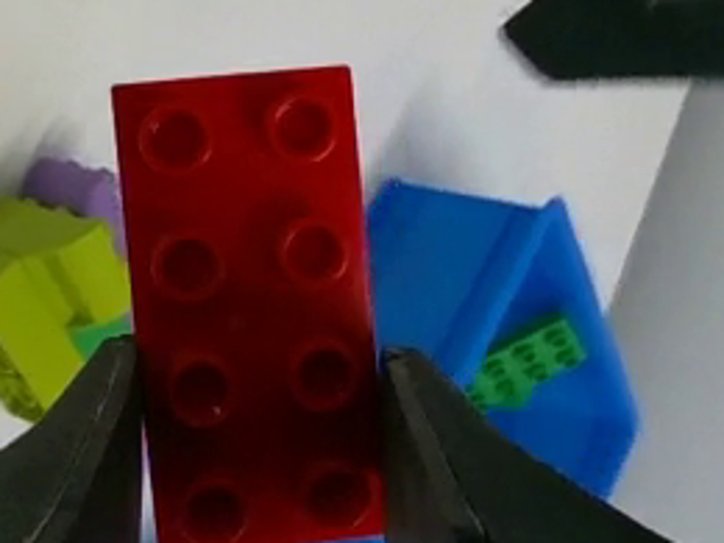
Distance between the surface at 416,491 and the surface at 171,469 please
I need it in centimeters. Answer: 4.2 cm
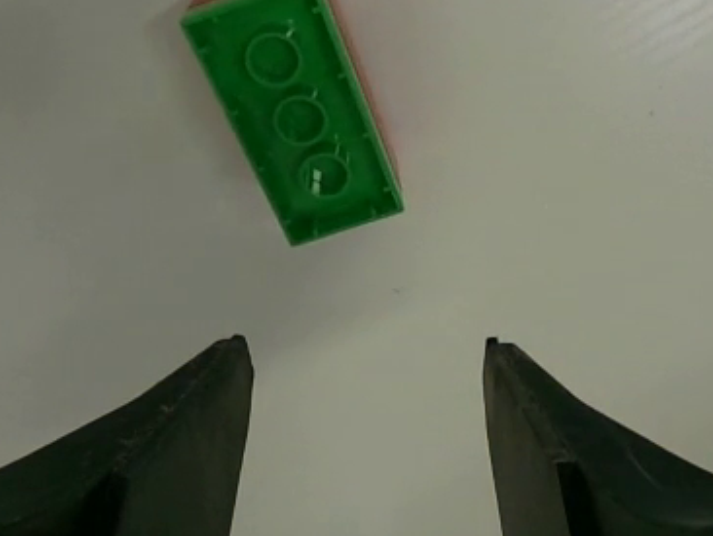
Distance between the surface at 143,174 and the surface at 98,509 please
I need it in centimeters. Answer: 15.9 cm
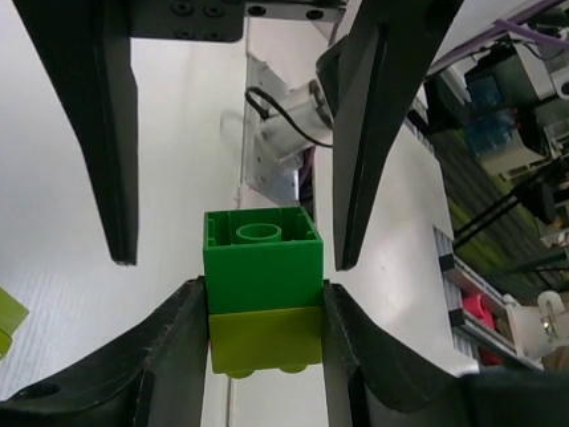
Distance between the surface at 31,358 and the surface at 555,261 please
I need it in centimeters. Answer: 342.2 cm
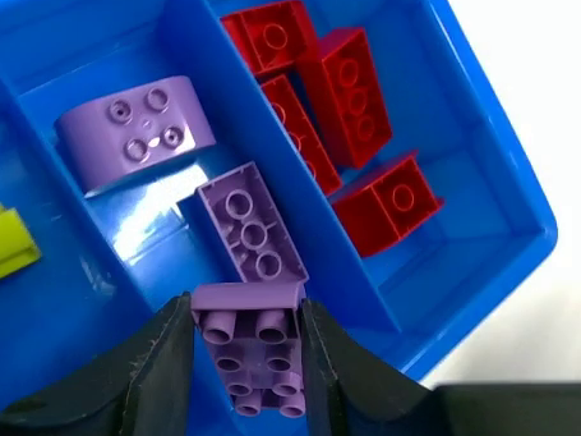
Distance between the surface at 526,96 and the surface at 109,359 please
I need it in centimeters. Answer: 35.4 cm
